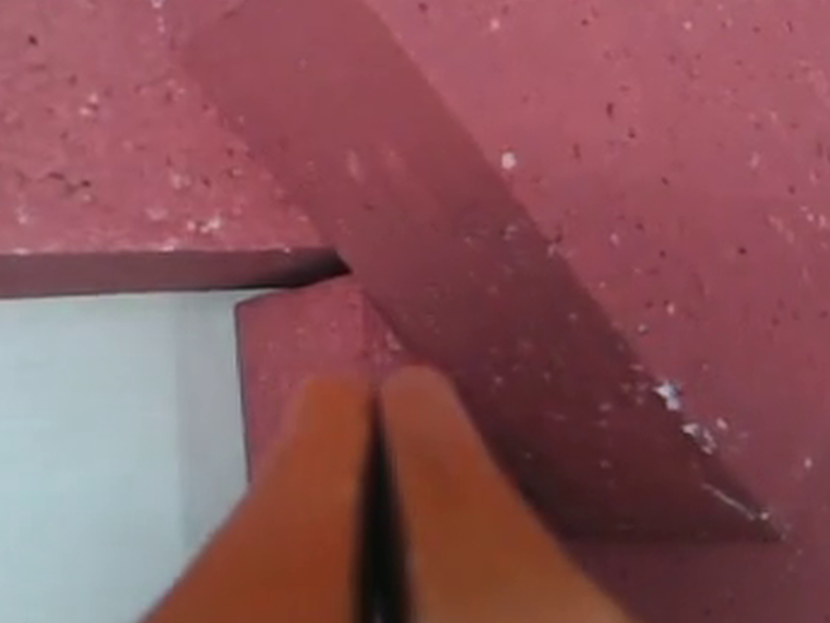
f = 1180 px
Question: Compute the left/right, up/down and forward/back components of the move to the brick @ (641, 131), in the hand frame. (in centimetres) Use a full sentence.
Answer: In the tool frame, the brick @ (641, 131) is offset from the fingertips by 4.3 centimeters right, 0.7 centimeters up and 8.0 centimeters forward.

